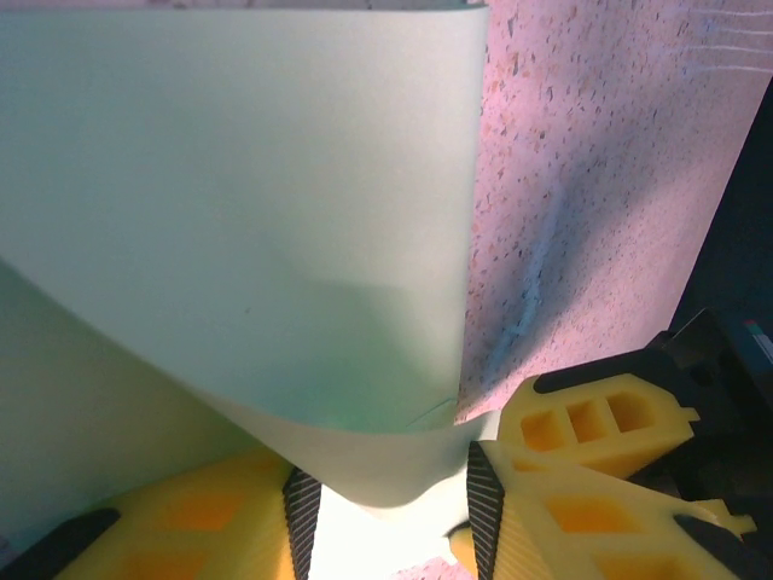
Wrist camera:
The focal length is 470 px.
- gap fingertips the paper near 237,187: 6 cm
